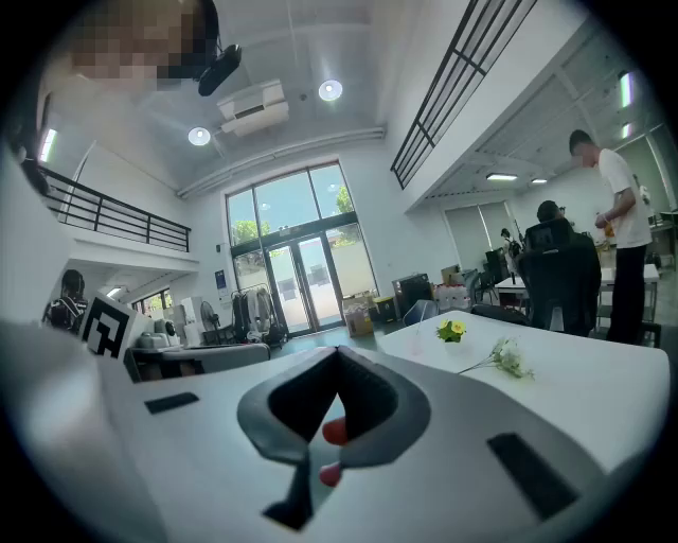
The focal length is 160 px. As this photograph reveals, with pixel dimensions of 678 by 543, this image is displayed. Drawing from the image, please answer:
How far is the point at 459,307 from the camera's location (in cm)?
265.8

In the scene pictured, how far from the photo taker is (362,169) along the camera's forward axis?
3.739 m

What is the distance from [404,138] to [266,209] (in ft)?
12.437

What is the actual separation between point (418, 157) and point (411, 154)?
12.28 inches

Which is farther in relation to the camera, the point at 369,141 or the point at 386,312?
the point at 369,141

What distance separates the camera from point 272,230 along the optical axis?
12.524 feet

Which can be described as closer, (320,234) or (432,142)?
(432,142)

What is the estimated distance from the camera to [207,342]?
116.50 inches

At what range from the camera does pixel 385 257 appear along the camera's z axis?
3586mm

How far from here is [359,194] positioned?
12.172 ft

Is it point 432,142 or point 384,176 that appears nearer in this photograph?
point 432,142

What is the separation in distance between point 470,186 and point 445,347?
466.5cm

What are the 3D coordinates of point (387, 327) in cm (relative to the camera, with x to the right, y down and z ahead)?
(93.1, 111.6, 287.8)

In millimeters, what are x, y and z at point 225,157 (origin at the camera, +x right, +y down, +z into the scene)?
(-2975, -2925, 3146)

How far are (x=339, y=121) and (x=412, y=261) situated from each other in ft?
13.388

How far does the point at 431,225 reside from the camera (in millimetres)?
3617

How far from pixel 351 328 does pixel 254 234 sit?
3.258m

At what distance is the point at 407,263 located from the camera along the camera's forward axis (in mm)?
3548

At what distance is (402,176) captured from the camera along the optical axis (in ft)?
11.311

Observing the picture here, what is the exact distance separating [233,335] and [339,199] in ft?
13.709

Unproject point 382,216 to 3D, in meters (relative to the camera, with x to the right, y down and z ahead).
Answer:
(1.064, -1.247, 3.641)
